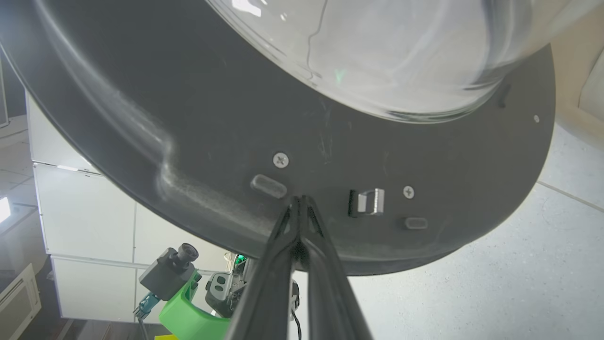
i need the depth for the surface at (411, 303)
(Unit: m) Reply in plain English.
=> In camera coordinates, the surface at (411, 303) has a depth of 0.552 meters.
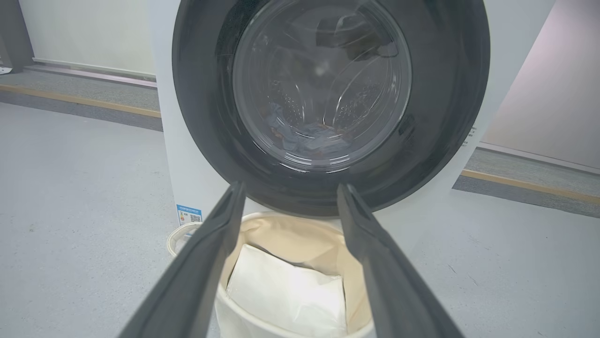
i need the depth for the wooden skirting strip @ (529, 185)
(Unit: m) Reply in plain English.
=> In camera coordinates, the wooden skirting strip @ (529, 185) has a depth of 1.083 meters.
